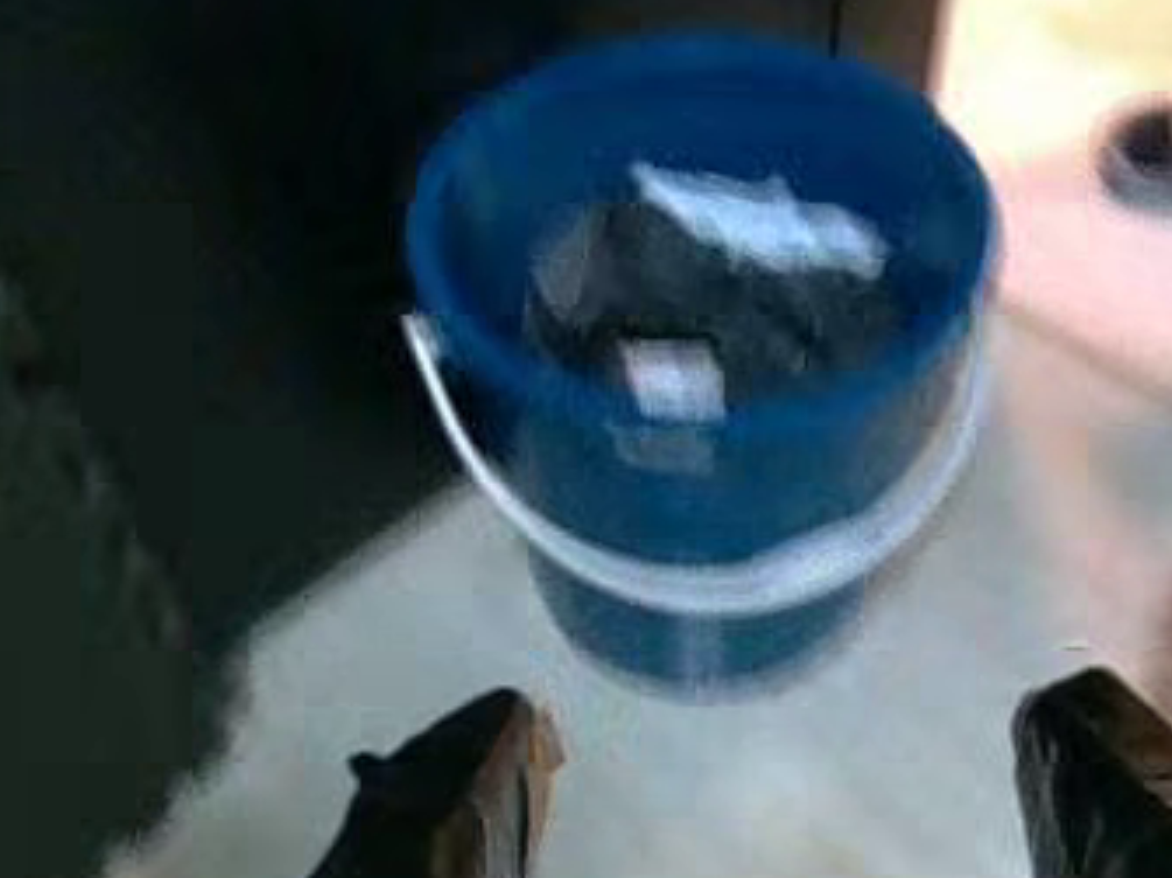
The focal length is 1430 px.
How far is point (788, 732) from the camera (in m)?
0.826
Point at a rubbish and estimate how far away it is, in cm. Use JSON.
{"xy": [704, 295], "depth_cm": 75.0}
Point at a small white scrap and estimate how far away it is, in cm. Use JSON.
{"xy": [760, 225], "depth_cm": 74.5}
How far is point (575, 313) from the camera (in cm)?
75.1
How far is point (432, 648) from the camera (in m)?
0.874
